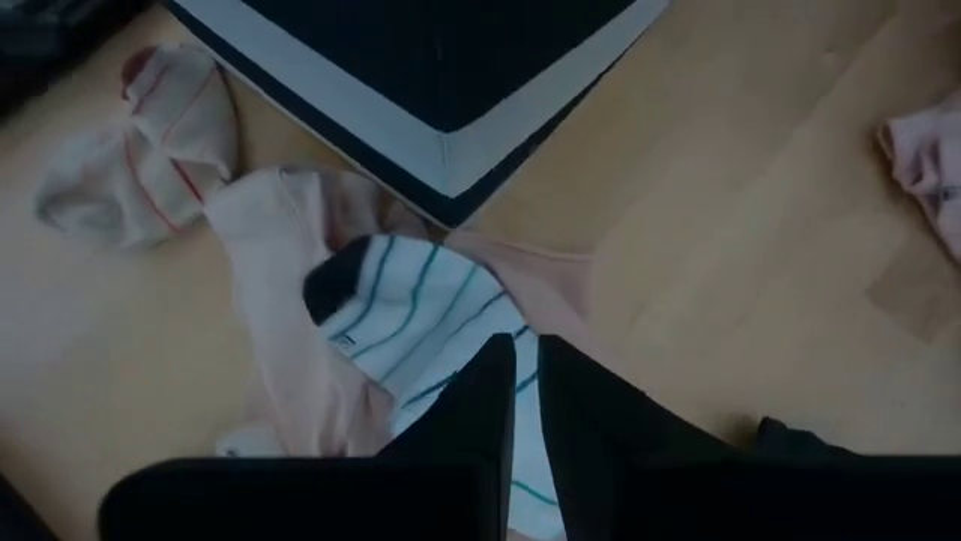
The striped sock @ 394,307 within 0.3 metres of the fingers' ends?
yes
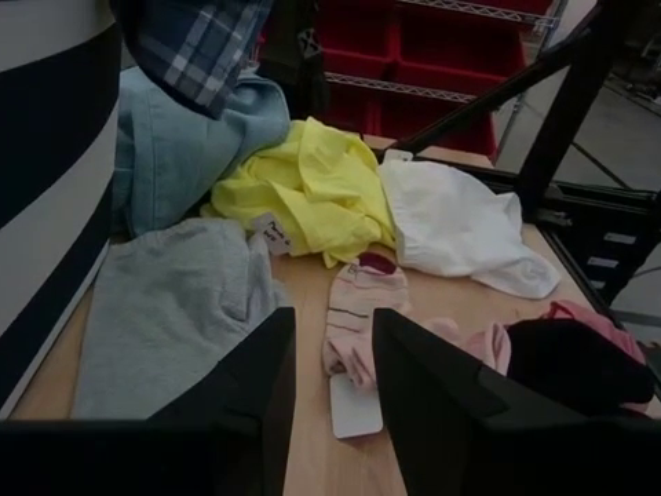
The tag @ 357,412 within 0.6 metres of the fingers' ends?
yes
